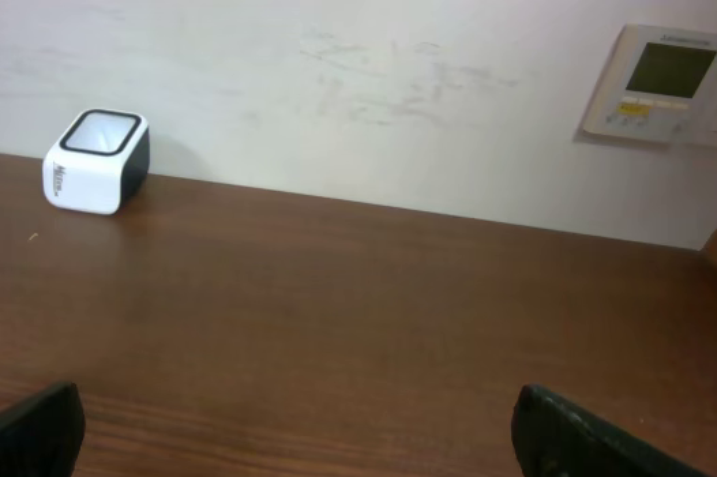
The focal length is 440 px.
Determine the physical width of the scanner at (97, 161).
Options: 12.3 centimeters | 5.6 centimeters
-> 12.3 centimeters
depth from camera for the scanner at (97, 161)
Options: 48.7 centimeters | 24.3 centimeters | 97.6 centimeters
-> 48.7 centimeters
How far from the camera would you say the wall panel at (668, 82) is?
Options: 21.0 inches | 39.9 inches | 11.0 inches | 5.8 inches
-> 21.0 inches
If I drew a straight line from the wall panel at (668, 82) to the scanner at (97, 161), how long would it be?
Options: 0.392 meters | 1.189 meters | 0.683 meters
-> 0.683 meters
